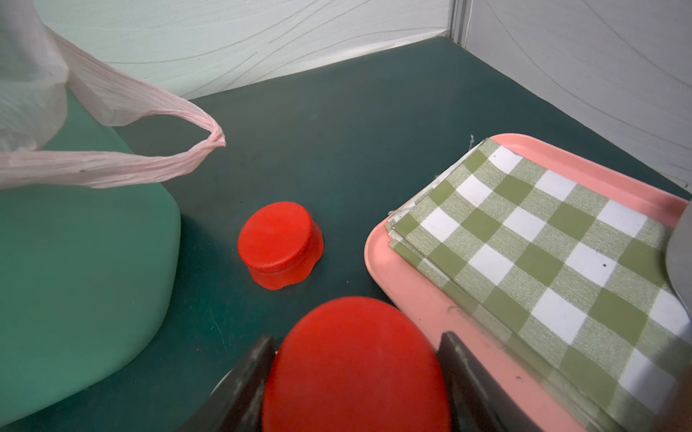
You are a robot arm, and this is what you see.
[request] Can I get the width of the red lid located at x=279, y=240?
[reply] ~63 mm
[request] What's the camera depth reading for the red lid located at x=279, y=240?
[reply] ~202 mm
